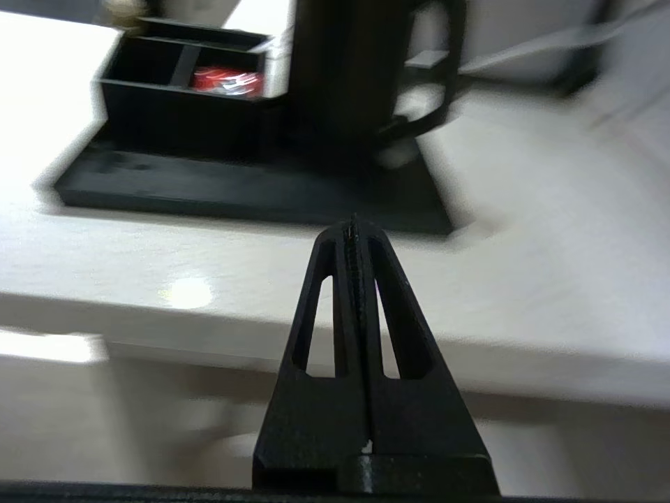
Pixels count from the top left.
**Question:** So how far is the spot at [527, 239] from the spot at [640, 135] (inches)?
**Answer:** 13.3 inches

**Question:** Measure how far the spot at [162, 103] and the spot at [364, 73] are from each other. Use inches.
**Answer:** 7.1 inches

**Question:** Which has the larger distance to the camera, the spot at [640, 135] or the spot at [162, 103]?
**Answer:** the spot at [640, 135]

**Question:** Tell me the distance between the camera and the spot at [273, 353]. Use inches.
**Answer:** 11.6 inches

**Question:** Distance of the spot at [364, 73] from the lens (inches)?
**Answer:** 15.2 inches

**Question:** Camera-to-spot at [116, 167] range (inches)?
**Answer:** 14.9 inches

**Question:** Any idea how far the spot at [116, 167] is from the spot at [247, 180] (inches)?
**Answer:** 4.4 inches

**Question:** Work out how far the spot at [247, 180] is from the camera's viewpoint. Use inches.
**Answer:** 15.5 inches

